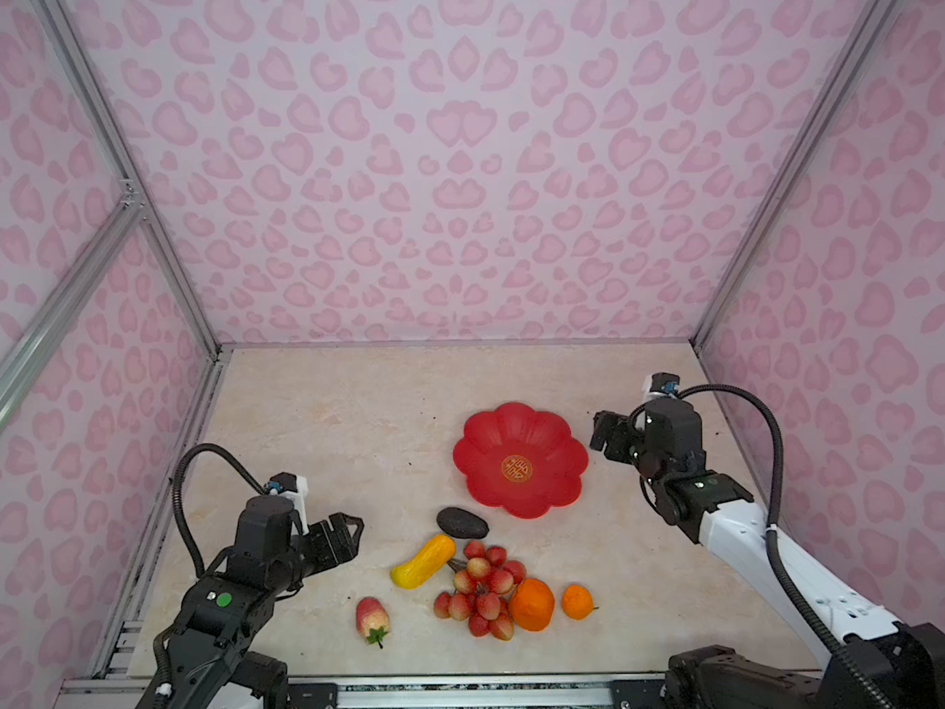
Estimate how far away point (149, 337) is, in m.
1.032
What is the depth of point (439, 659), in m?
0.799
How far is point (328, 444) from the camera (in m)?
1.063
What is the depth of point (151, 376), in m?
1.034
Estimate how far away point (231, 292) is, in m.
1.154
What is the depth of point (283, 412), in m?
1.115
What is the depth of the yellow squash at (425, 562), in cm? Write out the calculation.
Opposite edges: (395, 585), (455, 539)
True size ≈ 12.3 cm
Apparent size = √((455 - 395)² + (585 - 539)²) = 76 px
Focal length ≈ 510 px
Depth = focal length · true size / apparent size = 510 · 12.3 / 76 = 82.5 cm
